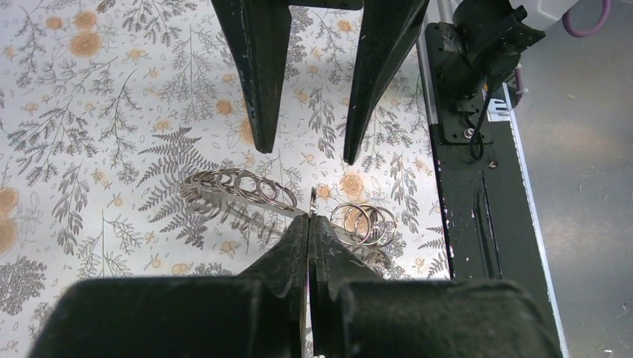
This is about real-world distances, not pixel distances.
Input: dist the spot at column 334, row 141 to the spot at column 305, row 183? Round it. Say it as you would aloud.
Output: seven centimetres
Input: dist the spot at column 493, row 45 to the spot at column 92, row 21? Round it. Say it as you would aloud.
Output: fifty-two centimetres
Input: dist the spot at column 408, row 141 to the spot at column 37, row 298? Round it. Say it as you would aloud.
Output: forty-seven centimetres
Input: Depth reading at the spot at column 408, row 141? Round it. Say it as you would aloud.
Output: forty-four centimetres
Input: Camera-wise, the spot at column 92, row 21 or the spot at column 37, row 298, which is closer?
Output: the spot at column 37, row 298
